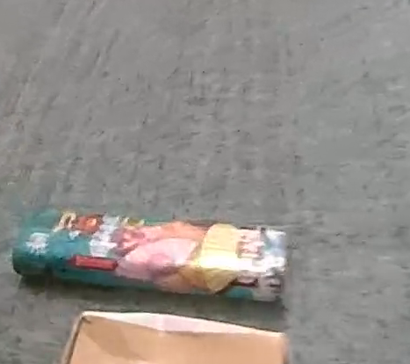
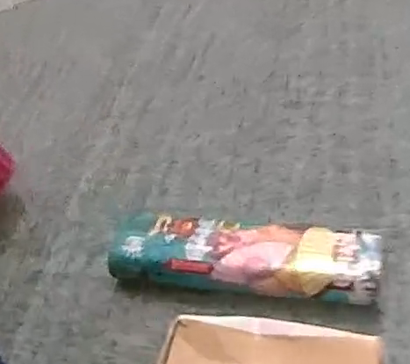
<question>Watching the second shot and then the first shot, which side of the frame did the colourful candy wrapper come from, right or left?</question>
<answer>right</answer>
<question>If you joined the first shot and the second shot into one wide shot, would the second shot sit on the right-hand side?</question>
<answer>no</answer>
